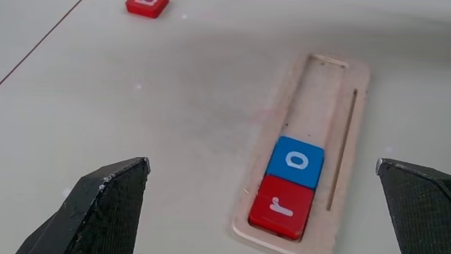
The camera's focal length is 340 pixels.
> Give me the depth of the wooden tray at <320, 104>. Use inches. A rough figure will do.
10 inches
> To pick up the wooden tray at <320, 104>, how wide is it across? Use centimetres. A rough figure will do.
6 centimetres
